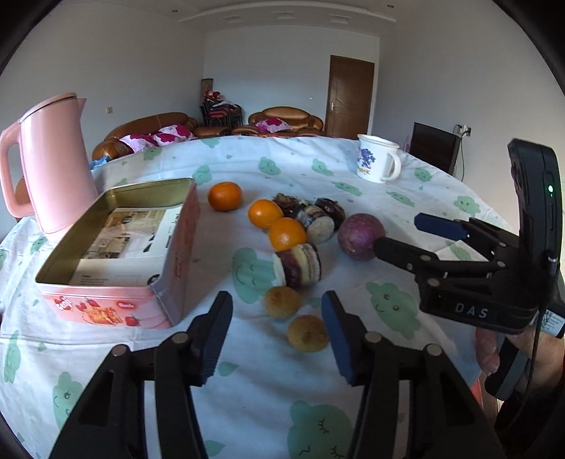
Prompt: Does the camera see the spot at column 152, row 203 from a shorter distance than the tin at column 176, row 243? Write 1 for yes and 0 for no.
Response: 0

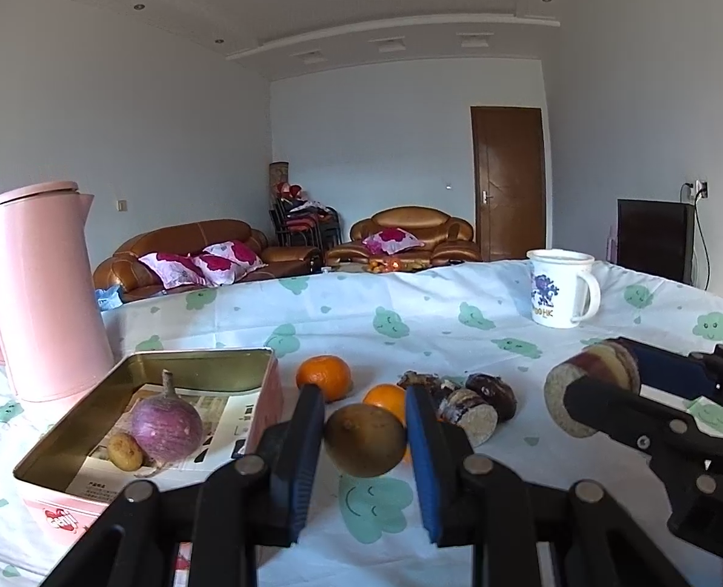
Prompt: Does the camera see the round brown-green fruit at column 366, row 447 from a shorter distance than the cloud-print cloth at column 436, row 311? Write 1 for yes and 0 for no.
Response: 1

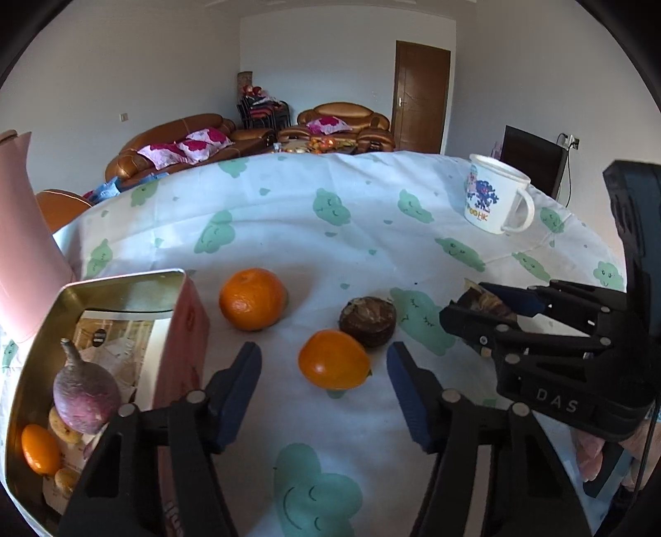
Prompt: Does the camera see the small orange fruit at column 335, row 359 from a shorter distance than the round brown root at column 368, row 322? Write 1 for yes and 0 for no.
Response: 1

